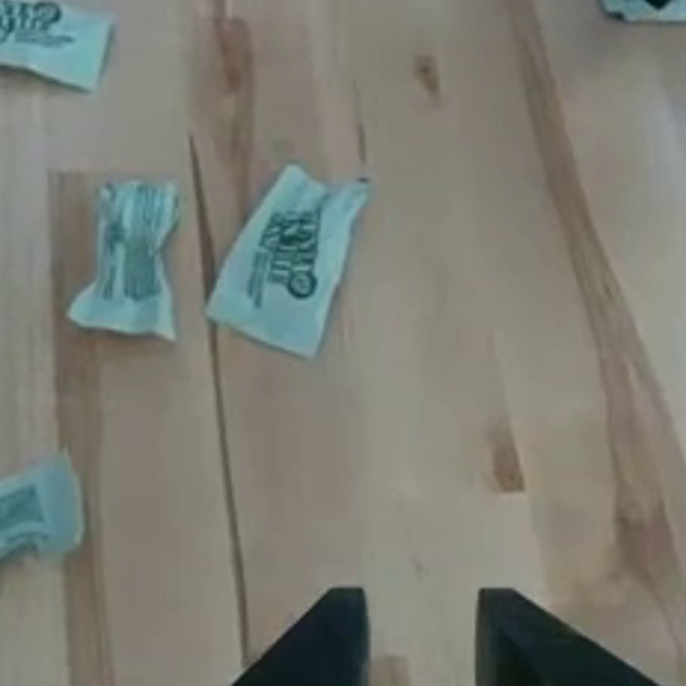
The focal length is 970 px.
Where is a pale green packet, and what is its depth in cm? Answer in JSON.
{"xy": [286, 259], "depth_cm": 28.8}
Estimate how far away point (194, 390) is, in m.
0.273
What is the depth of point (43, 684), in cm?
23.7
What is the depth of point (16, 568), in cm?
24.6
